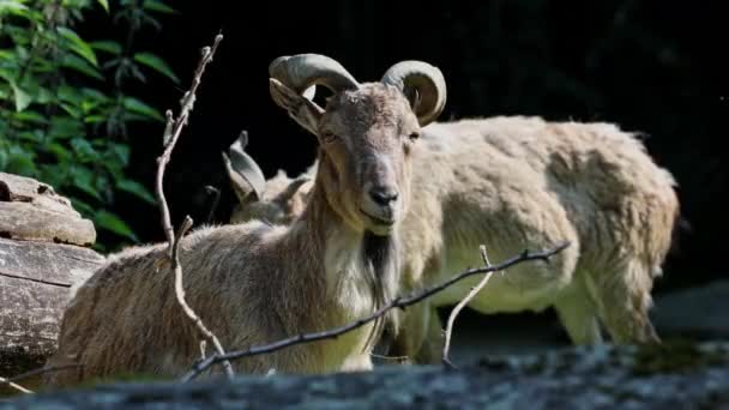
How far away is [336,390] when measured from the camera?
19.5 feet

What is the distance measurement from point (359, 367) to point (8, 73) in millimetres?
4257

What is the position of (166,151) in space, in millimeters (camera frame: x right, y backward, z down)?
(-671, -9680, -180)

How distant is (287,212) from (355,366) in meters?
6.90

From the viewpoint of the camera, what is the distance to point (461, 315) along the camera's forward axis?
29.9 m

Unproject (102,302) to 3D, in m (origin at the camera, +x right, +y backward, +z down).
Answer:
(-1.15, -12.61, 0.43)

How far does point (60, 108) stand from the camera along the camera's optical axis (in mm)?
17328

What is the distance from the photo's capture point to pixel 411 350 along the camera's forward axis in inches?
734

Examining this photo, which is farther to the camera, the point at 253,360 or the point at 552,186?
the point at 552,186

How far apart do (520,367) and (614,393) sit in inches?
17.4

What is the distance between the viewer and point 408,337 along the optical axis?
1861 centimetres

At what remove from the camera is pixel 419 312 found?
61.0ft

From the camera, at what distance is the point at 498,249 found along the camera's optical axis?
62.7 ft

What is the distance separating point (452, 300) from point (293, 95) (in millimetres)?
6140

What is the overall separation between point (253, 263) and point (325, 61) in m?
1.24

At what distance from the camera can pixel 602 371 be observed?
19.4ft

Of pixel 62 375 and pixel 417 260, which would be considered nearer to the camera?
pixel 62 375

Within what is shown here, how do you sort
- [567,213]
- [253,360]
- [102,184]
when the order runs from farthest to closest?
[567,213]
[102,184]
[253,360]

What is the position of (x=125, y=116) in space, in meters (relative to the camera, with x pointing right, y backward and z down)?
(-1.39, -16.61, -0.51)

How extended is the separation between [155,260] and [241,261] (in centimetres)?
71

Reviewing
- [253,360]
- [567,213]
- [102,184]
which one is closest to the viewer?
[253,360]

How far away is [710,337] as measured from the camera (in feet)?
86.9

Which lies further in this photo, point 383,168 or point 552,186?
point 552,186
